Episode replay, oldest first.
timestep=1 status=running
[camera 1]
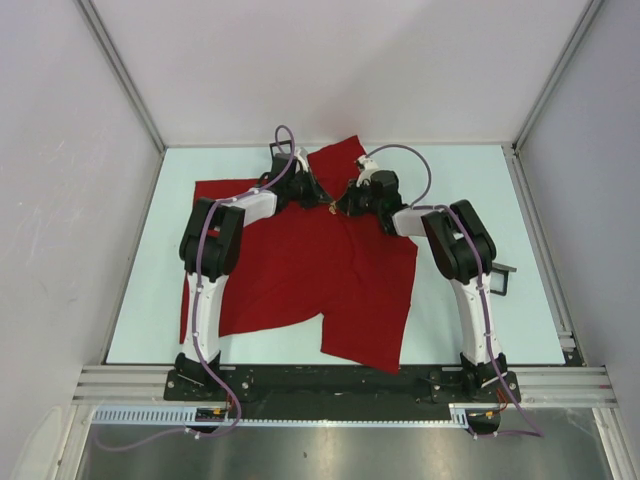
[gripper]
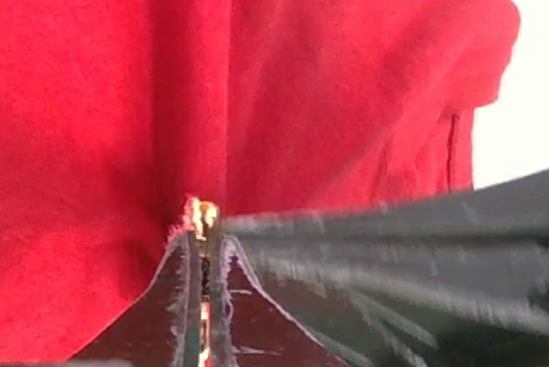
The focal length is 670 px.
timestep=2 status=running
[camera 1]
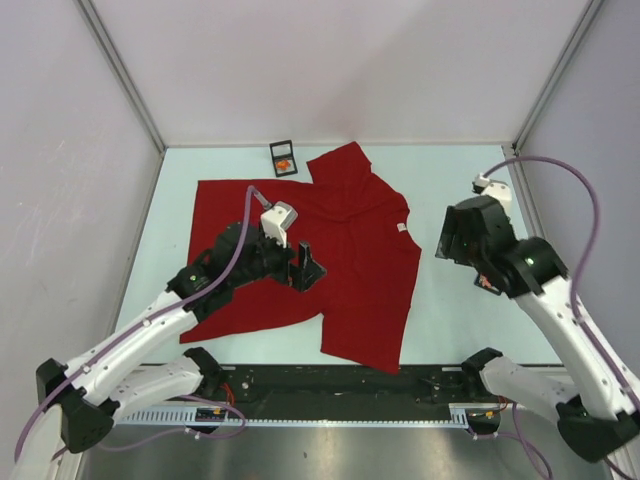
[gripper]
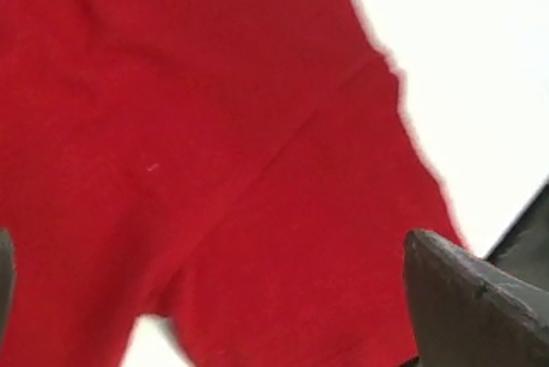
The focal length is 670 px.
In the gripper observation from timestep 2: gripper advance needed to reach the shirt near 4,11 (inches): 8.2
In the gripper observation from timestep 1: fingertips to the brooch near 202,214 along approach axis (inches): 0.6
